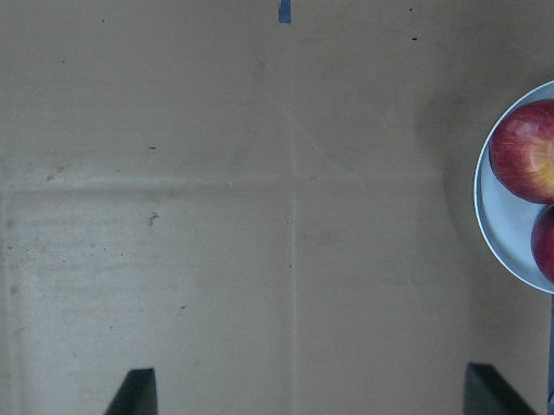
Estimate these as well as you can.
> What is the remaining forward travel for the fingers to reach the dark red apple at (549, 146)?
21.1 centimetres.
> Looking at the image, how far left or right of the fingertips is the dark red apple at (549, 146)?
Right by 18.6 centimetres.
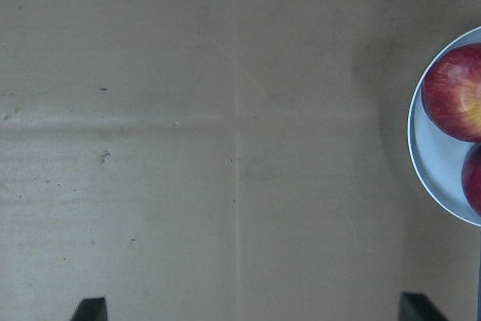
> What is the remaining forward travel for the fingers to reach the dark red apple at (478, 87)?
21.1 centimetres.
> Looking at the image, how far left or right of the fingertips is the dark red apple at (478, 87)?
Right by 18.6 centimetres.
